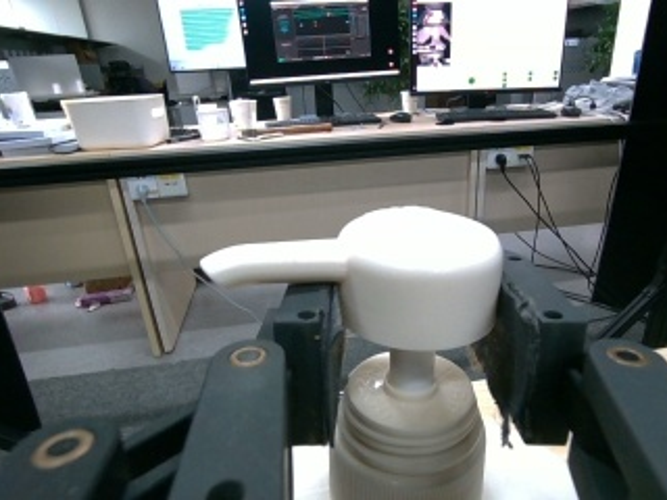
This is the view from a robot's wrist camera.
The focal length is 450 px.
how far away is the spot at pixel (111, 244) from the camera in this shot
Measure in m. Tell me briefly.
The spot at pixel (111, 244) has a depth from the camera of 1.46 m.
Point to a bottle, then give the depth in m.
(405, 417), 0.09 m
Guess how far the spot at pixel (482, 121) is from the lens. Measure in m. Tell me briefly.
The spot at pixel (482, 121) is at a depth of 1.53 m.
